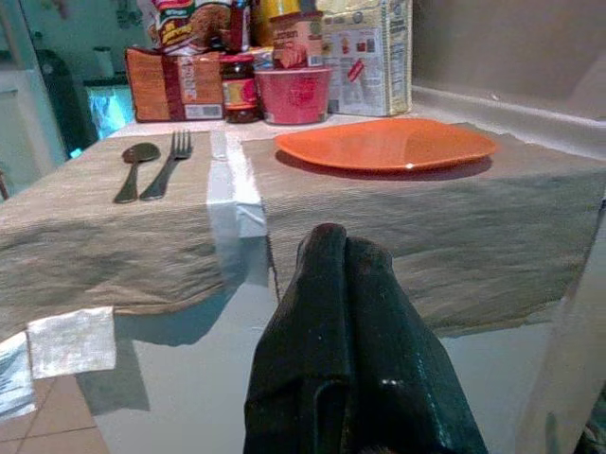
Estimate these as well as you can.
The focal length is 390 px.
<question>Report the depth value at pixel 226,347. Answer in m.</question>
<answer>Estimated at 0.397 meters.</answer>
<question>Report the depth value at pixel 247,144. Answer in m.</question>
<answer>Estimated at 0.499 meters.</answer>
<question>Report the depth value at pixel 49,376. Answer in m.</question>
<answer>Estimated at 0.320 meters.</answer>
